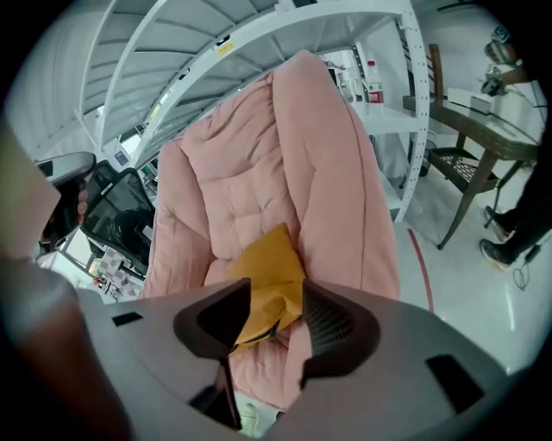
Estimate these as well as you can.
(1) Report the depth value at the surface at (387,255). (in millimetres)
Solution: 108 millimetres
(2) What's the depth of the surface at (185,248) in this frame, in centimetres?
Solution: 38.1 centimetres
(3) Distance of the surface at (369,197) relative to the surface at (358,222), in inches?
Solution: 1.2 inches
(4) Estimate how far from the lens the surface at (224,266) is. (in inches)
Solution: 17.2 inches
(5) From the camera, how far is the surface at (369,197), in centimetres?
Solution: 12.4 centimetres
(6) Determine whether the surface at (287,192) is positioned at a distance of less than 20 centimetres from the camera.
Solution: no
